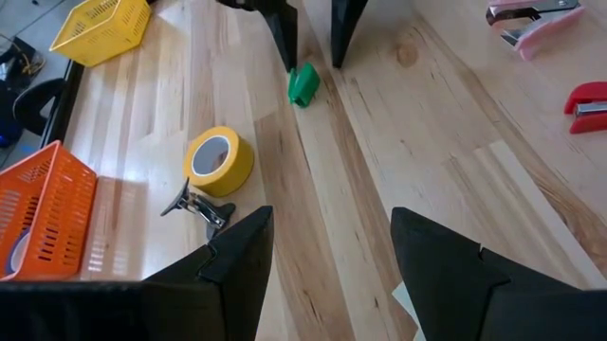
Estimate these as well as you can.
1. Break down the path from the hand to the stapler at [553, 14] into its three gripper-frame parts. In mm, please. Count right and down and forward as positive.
[161, -87, 140]
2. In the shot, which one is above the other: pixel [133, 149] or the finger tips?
pixel [133, 149]
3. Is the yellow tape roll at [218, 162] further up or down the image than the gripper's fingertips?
up
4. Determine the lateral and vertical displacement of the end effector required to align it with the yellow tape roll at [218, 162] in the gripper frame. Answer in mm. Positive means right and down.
[-89, 29]
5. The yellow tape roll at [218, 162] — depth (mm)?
274
